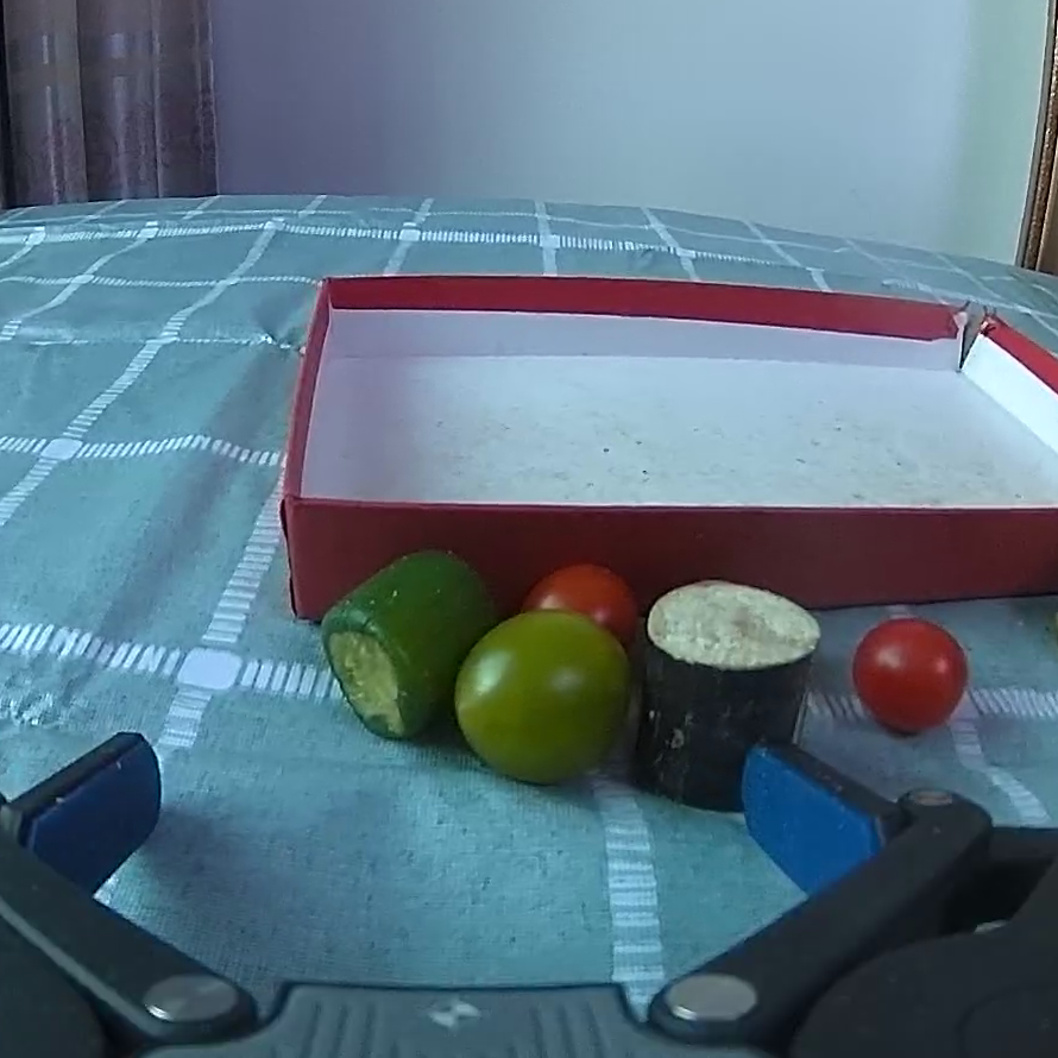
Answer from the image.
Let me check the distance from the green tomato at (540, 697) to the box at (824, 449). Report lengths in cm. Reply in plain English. Best guess: 20.6 cm.
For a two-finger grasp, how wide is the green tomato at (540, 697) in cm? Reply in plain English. Around 3.2 cm, I'd say.
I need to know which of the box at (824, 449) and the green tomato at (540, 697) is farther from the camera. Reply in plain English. The more distant is the box.
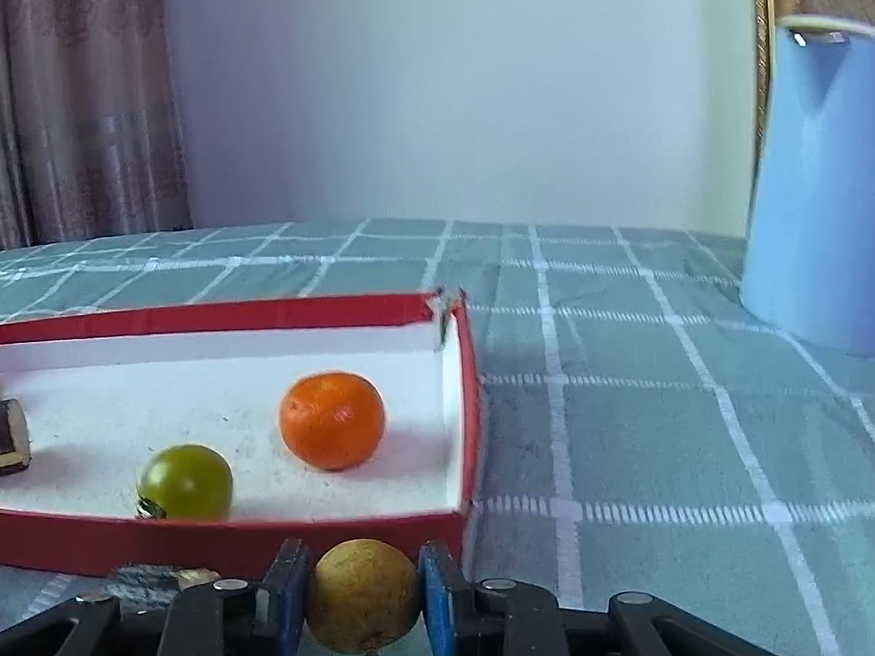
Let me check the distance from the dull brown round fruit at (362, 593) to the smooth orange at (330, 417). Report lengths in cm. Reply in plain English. Best guess: 13.3 cm.
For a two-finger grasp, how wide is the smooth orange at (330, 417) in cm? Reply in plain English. Around 4.4 cm, I'd say.
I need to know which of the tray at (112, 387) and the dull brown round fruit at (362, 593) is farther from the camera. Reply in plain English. The more distant is the tray.
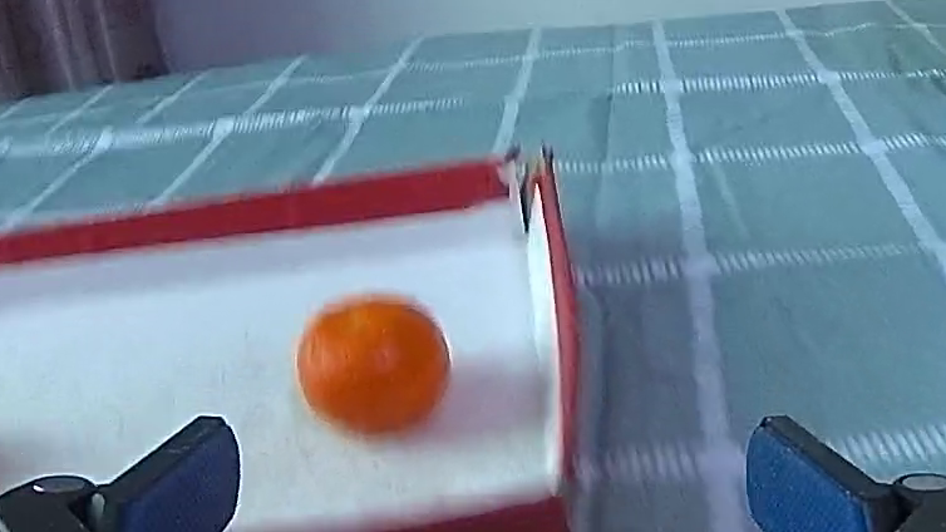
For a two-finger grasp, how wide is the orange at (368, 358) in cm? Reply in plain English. Around 4.4 cm, I'd say.
